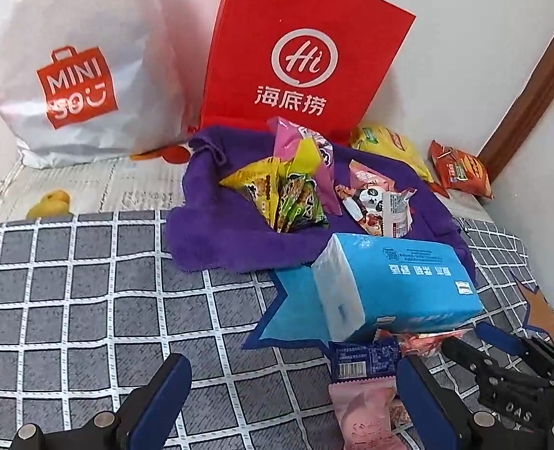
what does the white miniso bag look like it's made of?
thin plastic
Give me the depth of the yellow snack bag at (390, 148). Answer in cm. Roughly is fine. Spell it out.
Forty-nine centimetres
Work out how far the red paper bag at (299, 50) is from the camera's viewpoint. Answer in cm. Roughly is fine. Spell it out.
Thirty-three centimetres
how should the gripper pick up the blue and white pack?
gently by its sides, without crushing it
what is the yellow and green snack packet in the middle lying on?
it's lying on the purple cloth.
